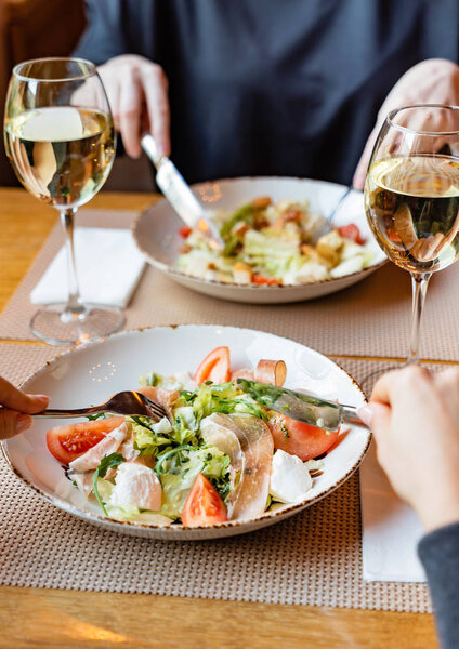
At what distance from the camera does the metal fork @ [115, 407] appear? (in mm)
826 mm.
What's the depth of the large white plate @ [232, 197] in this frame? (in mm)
1307 mm.
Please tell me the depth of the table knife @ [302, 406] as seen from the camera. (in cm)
77.6 cm.
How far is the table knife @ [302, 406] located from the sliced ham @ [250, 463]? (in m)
0.054 m.
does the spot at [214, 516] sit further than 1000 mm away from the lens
No.
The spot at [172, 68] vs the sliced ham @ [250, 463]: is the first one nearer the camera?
No.
